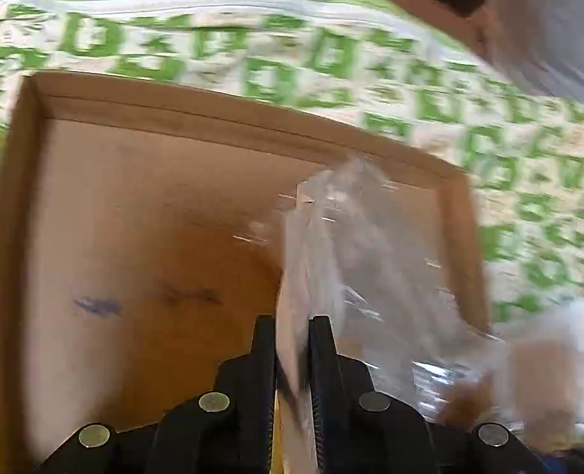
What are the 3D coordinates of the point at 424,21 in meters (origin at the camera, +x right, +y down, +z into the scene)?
(0.192, -0.312, 0.476)

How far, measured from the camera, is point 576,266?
299 mm

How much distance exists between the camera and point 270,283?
20.6cm

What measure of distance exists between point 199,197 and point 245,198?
0.087 ft

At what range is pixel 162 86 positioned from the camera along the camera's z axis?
169mm

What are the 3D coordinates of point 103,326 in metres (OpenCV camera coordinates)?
(-0.086, 0.041, 0.159)

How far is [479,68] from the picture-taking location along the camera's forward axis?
338 mm

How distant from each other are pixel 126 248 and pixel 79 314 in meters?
0.039

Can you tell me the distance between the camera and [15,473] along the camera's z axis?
11.0cm

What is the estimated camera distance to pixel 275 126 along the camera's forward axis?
211 mm

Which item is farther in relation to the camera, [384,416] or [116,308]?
[116,308]

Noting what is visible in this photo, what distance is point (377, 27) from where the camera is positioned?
0.282 meters

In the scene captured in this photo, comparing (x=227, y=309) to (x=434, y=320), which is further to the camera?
(x=434, y=320)

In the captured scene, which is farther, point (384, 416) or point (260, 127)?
point (260, 127)

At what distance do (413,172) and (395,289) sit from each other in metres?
0.093

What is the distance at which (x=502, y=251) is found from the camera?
0.306 m

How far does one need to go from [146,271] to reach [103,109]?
8.6 centimetres

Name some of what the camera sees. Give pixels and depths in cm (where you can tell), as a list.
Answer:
- crumpled clear plastic bag (375, 240)
- cardboard tray (4, 228): 12.9 cm
- thin flat plastic packet (294, 422)
